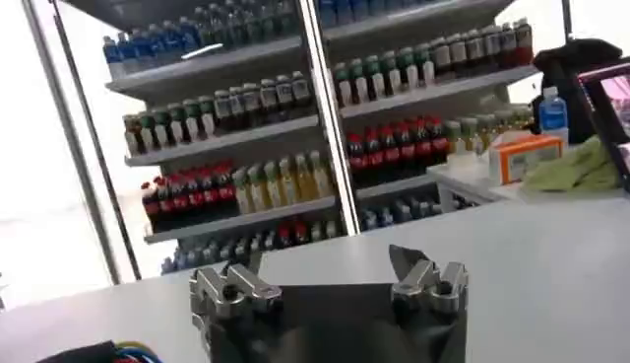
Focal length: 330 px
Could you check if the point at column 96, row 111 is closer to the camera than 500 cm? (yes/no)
Yes.
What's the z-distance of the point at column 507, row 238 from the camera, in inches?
About 20.4 in.
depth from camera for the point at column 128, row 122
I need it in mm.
About 1473 mm.
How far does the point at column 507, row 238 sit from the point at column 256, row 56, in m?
About 1.250 m.
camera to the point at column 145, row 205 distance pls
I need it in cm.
About 149.0 cm.
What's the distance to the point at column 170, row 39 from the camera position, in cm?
About 143.6 cm.
